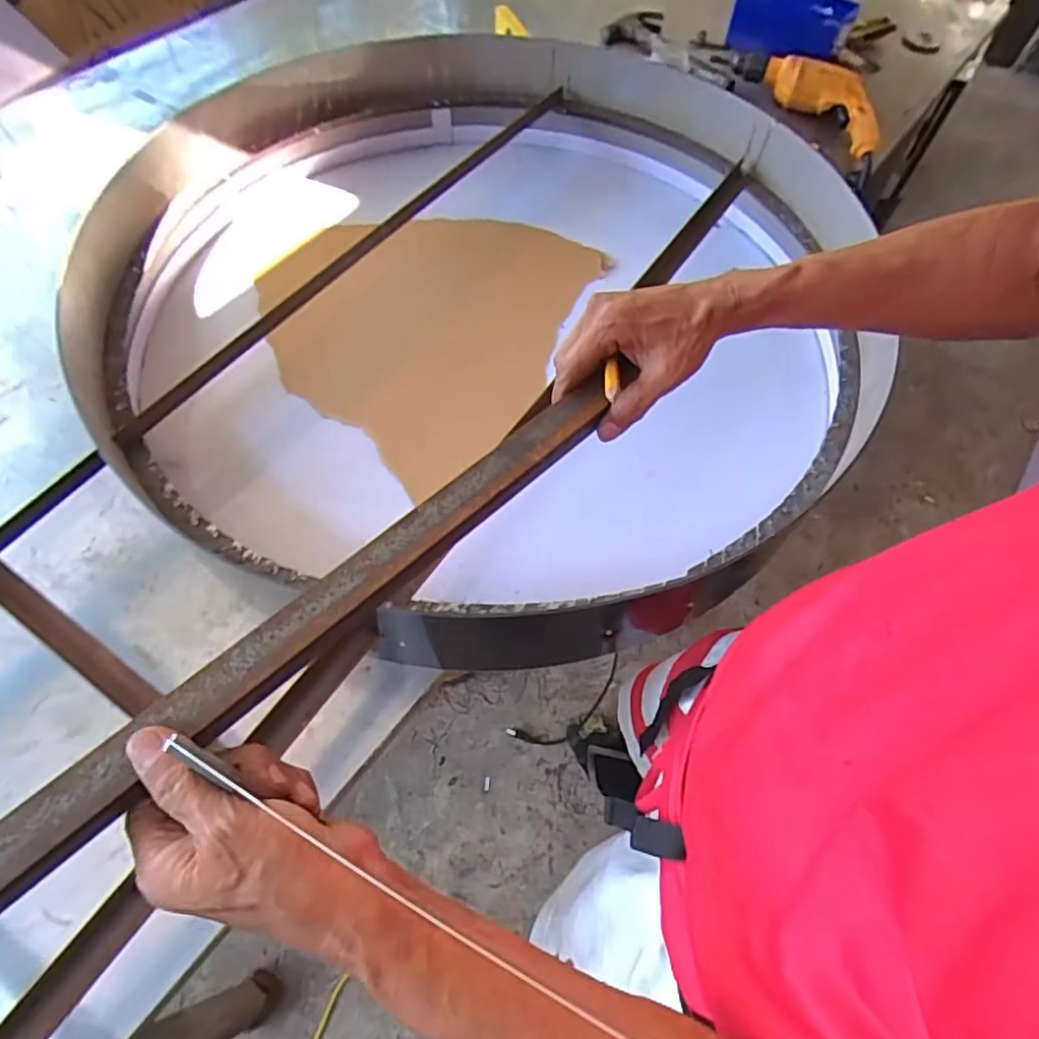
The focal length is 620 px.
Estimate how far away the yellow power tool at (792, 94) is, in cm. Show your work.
Edges: (722, 50), (870, 155)
Physical size parallel to the image plane ≈ 32.5 cm
Size in pixels = sqrt((870 - 722)^2 + (155 - 50)^2) = 181 px
Depth = focal length * physical size / size in pixels = 620 * 32.5 / 181 = 111.3 cm
